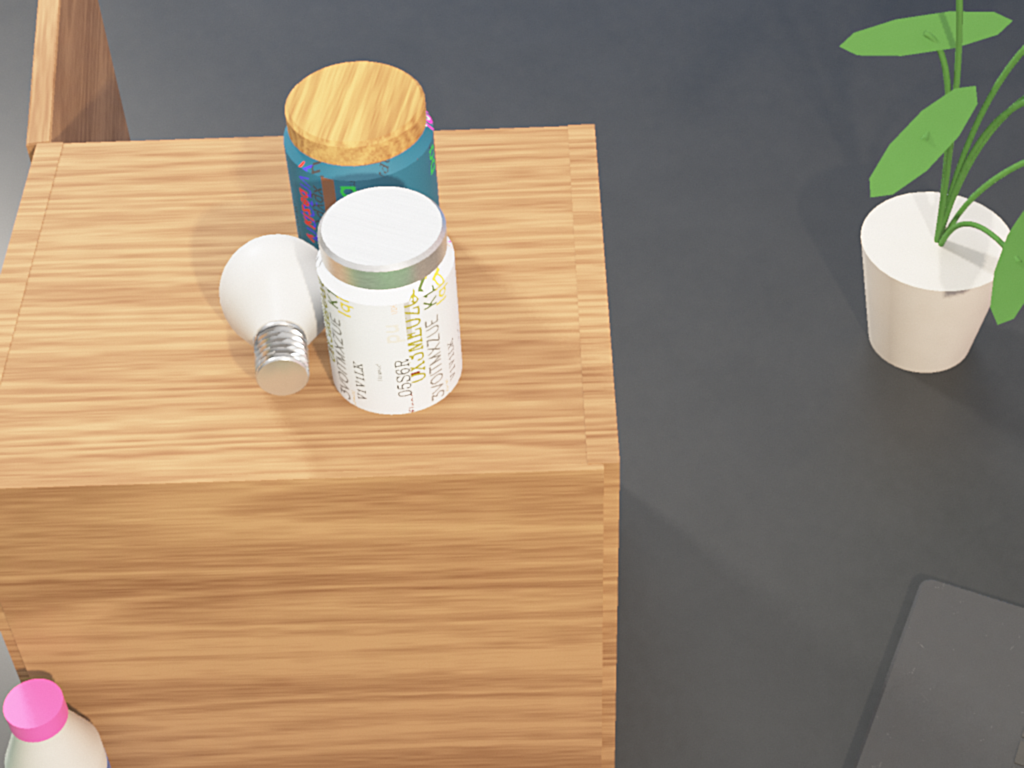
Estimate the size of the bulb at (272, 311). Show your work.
Real size ~ 7.9 cm
Edge pixels: (266, 236), (279, 394)
Size in pixels = sqrt((279 - 266)**2 + (394 - 236)**2) = 159 px
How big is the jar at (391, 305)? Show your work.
Real size ~ 10.7 cm
Edge pixels: (375, 188), (406, 412)
Size in pixels = sqrt((406 - 375)**2 + (412 - 188)**2) = 226 px
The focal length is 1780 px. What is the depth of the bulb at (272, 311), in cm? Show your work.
Depth = focal length * real size / size in pixels = 1780 * 7.9 / 159 = 88.4 cm
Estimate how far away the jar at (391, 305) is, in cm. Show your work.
Depth = focal length * real size / size in pixels = 1780 * 10.7 / 226 = 84.3 cm
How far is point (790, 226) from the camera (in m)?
1.377
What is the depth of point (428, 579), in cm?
88.1
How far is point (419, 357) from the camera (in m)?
0.823
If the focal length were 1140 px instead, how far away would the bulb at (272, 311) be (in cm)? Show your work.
Depth = focal length * real size / size in pixels = 1140 * 7.9 / 159 = 56.6 cm
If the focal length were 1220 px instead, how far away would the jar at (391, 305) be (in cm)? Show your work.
Depth = focal length * real size / size in pixels = 1220 * 10.7 / 226 = 57.8 cm
